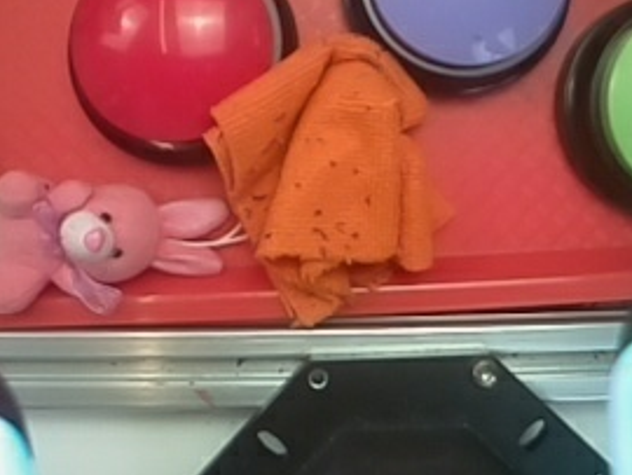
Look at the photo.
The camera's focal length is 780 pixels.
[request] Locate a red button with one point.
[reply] <172, 33>
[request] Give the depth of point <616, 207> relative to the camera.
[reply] Roughly 297 mm.
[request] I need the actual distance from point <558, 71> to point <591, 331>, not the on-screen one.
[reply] Roughly 101 mm.
